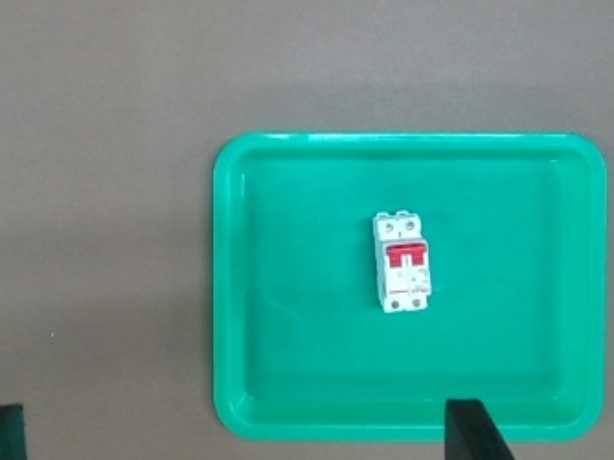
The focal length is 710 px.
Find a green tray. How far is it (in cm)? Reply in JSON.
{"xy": [311, 363], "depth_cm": 63.2}
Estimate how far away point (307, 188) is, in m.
0.627
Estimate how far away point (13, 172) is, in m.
0.632
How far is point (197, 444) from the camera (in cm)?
63.5
